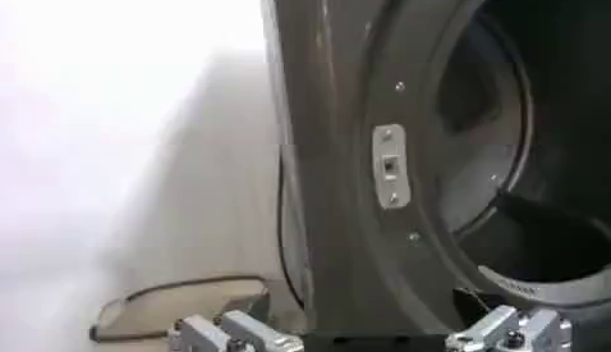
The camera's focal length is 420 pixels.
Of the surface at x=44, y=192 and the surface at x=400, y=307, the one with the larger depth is the surface at x=44, y=192.
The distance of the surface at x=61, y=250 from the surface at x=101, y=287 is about 0.5ft.
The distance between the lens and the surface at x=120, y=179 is 4.2ft.
